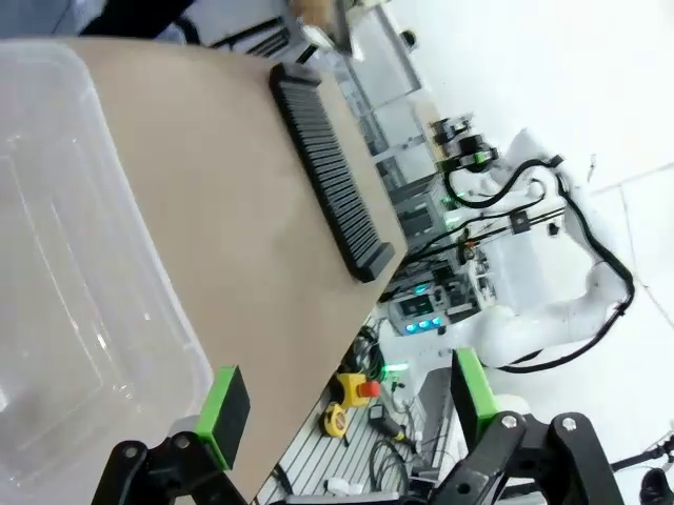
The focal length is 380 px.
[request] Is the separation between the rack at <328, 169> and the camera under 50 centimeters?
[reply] No.
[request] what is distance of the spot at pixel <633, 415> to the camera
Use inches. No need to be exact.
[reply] 84 inches.
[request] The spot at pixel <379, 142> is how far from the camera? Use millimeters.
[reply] 3820 millimeters.
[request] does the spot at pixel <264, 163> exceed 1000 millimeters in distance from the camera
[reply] No.
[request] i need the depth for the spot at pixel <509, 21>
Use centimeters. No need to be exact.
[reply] 321 centimeters.
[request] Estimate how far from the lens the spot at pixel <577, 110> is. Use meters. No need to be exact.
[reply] 3.33 meters.
